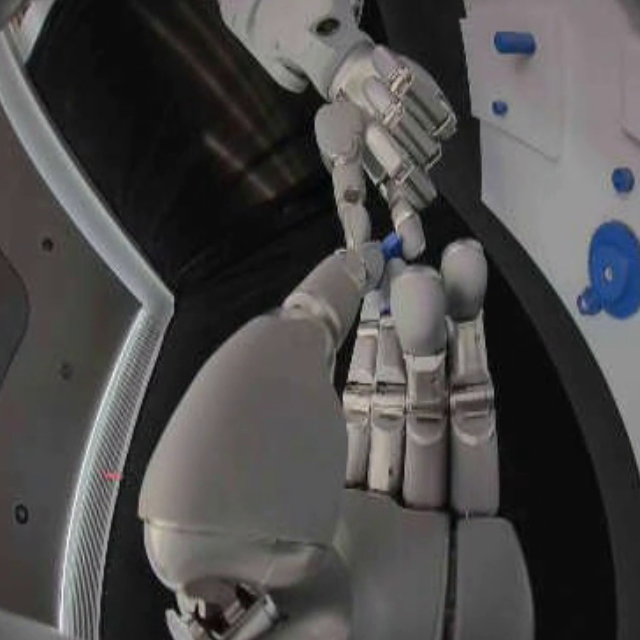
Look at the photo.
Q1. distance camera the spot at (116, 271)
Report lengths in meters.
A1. 1.187 m

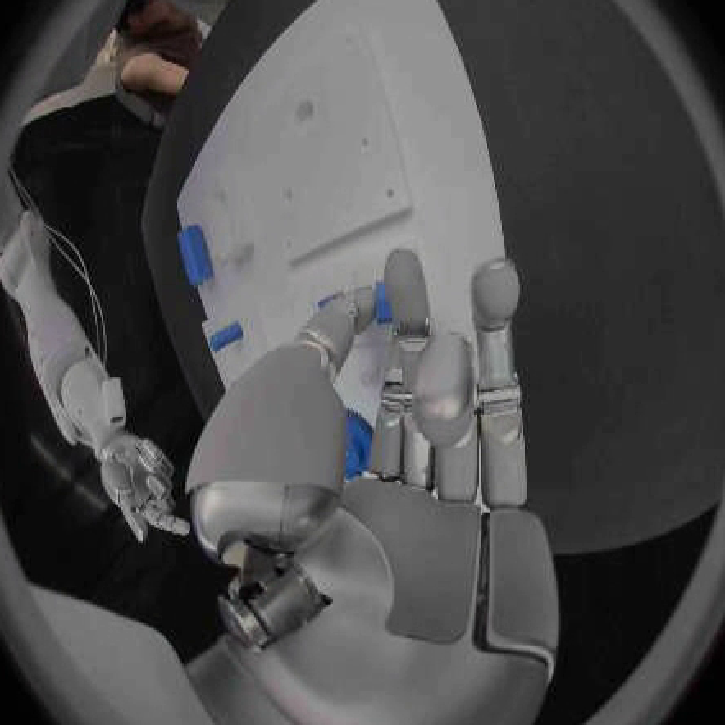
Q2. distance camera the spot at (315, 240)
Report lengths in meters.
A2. 0.153 m

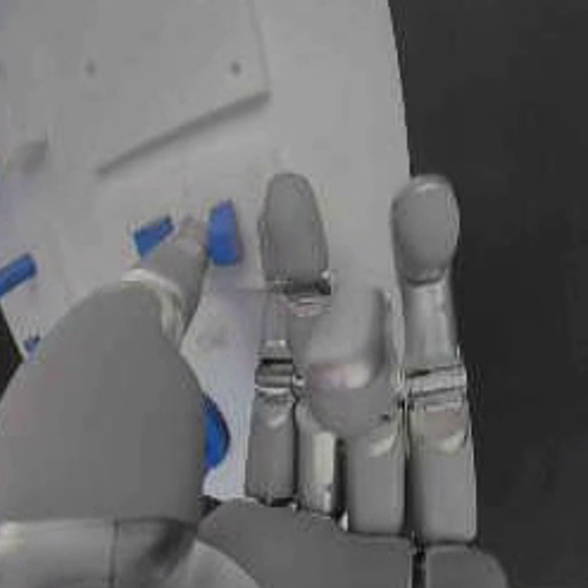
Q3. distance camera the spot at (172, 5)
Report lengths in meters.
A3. 0.110 m

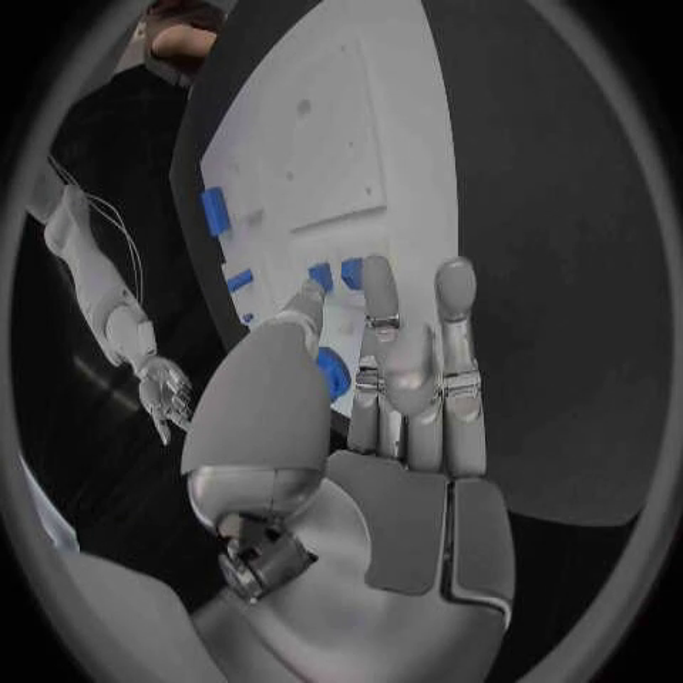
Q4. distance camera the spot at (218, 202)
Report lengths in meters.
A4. 0.231 m

